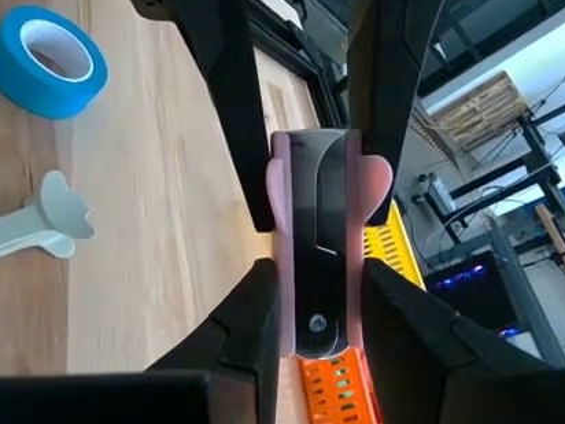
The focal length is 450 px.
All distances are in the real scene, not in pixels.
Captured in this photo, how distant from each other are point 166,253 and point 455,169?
3.840m

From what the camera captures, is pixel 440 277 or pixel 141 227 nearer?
pixel 141 227

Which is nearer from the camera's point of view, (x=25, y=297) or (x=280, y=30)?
(x=25, y=297)

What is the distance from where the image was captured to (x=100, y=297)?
0.232m

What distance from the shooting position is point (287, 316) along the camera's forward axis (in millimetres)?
105

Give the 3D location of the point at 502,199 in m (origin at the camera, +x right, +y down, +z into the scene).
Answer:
(1.527, -0.086, 3.057)

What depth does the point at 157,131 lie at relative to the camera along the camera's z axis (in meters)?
0.325

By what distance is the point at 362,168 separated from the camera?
9.9cm

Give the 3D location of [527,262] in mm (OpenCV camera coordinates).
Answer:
(1553, 321, 2800)

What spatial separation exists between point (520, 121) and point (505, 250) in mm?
1114

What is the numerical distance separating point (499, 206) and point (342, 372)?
3.277 metres

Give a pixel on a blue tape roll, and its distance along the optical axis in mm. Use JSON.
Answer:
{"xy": [43, 59], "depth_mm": 257}

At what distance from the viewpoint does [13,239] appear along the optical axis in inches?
7.53

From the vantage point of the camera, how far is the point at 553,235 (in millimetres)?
2512

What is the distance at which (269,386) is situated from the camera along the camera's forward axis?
73mm

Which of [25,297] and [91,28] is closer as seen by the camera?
[25,297]

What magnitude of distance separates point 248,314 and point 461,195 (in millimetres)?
3492

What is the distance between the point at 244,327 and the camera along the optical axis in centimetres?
7.1
